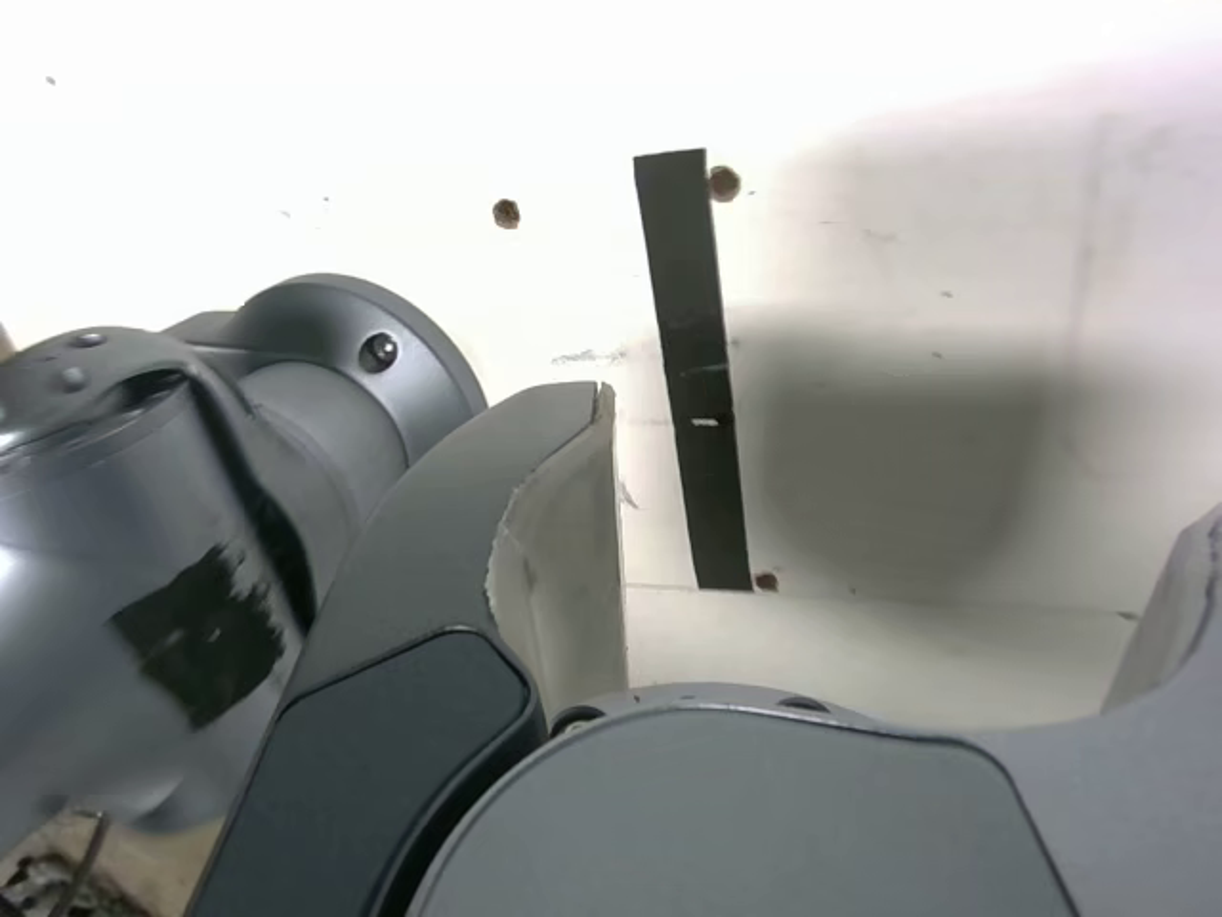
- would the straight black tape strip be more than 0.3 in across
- Yes
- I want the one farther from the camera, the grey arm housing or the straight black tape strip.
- The straight black tape strip
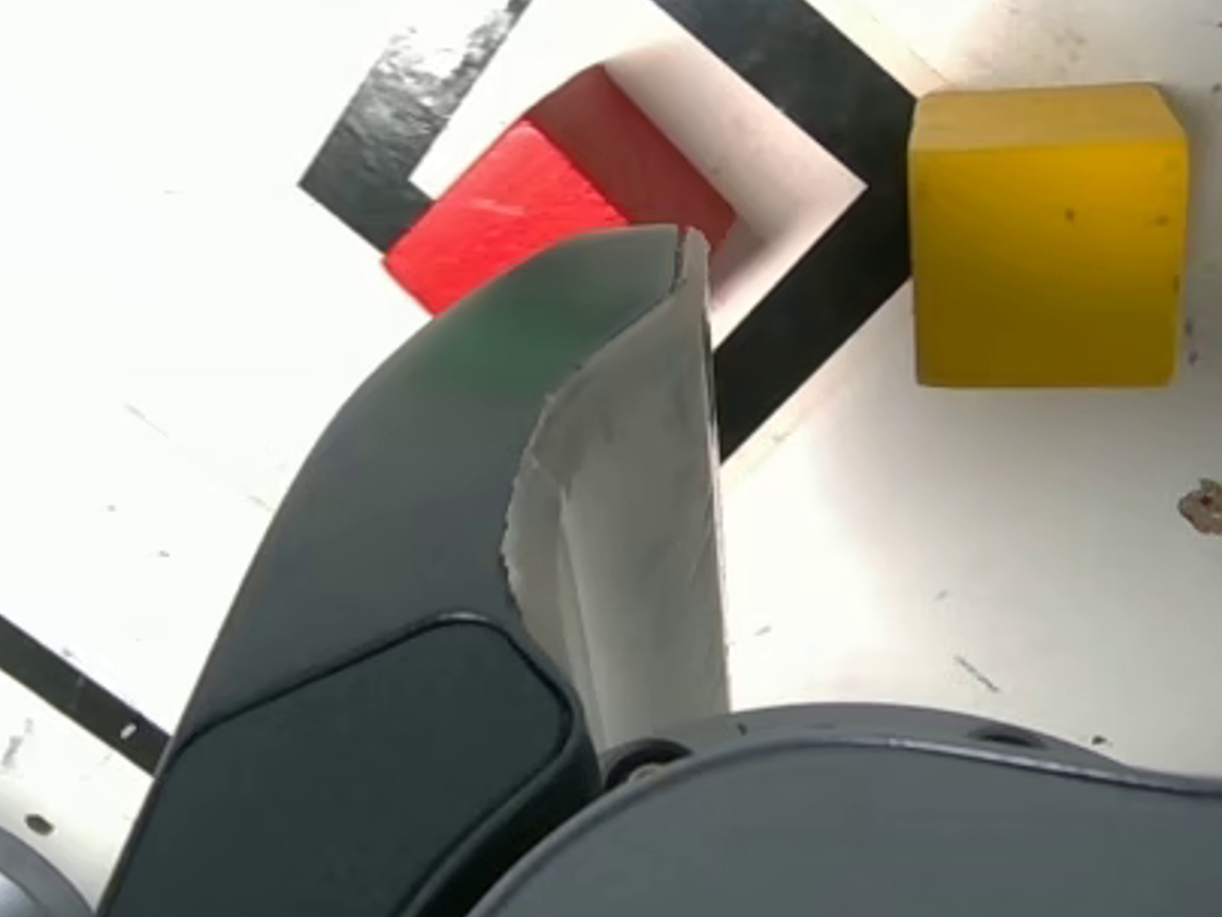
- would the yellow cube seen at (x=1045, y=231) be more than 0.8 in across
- Yes
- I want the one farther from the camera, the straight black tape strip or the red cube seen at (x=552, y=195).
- The straight black tape strip
